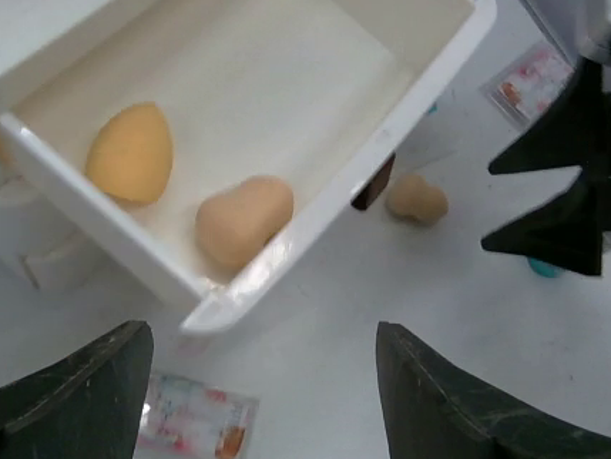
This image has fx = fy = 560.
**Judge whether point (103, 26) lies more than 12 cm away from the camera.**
yes

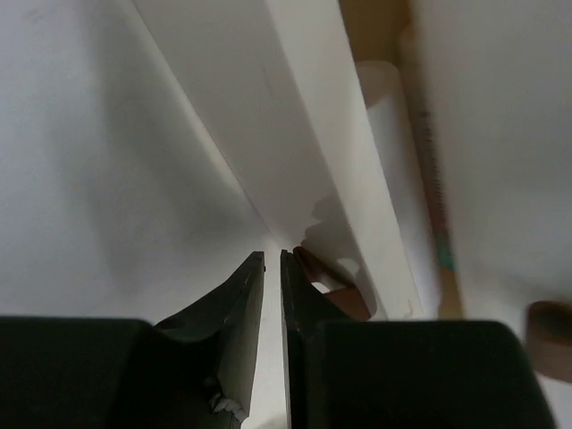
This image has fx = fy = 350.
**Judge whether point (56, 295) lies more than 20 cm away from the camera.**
no

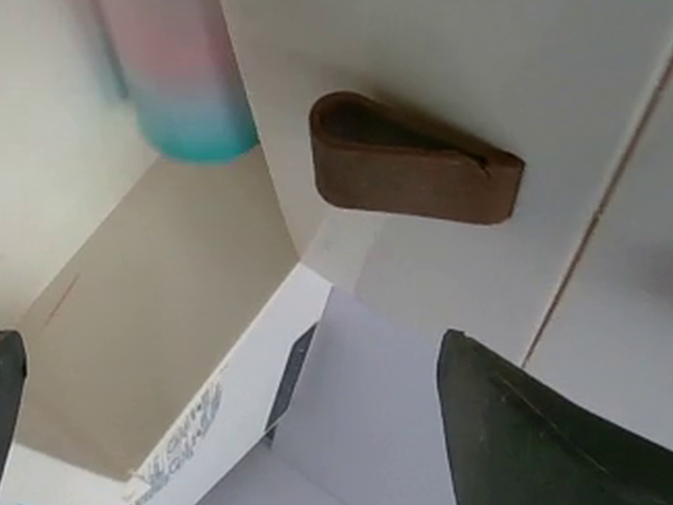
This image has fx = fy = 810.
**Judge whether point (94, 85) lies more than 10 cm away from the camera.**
yes

